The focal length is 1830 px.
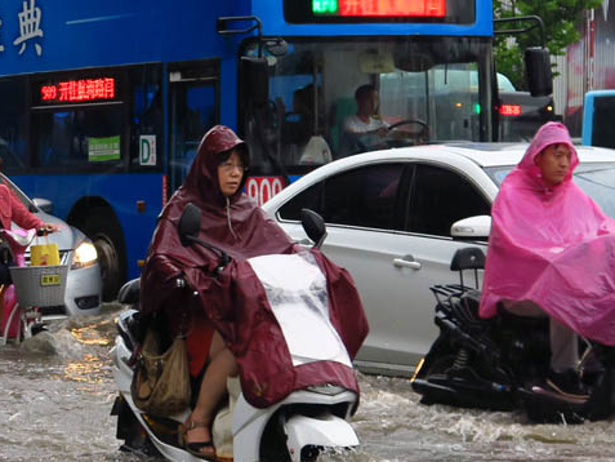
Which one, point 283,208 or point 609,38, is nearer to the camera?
point 283,208

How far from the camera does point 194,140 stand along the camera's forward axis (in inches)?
647

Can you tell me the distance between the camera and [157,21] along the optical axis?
16613 mm

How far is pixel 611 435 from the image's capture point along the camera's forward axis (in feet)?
26.8

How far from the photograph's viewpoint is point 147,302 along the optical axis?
742 centimetres

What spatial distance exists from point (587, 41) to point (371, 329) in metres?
51.7

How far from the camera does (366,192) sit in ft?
35.7

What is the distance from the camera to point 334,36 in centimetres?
1542

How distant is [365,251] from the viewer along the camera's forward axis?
10634 mm

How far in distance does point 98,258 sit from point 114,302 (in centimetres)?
96

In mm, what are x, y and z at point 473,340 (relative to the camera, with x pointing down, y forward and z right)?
(543, 9118, 829)

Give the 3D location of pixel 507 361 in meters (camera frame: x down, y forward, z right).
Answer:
(0.64, 8.99, 0.98)

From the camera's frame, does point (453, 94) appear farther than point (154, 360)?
Yes

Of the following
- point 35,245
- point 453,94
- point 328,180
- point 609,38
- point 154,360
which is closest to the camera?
point 154,360

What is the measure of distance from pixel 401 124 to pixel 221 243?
26.3ft

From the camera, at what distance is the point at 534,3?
1885 inches

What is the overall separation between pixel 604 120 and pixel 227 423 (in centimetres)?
2328

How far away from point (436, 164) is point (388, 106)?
5.21m

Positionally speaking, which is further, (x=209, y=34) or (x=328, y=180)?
(x=209, y=34)

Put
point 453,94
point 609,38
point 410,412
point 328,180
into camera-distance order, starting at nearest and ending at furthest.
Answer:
1. point 410,412
2. point 328,180
3. point 453,94
4. point 609,38

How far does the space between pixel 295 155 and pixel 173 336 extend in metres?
7.92

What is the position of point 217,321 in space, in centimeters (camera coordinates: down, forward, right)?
(36, 730, -36)

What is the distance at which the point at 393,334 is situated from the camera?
10.5 metres
